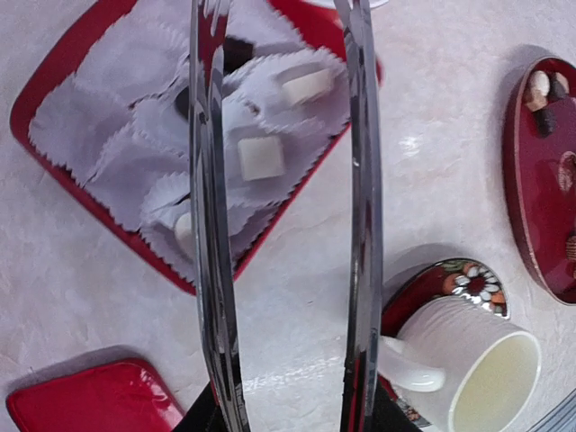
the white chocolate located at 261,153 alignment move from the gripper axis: left: 2 cm, then up: 3 cm
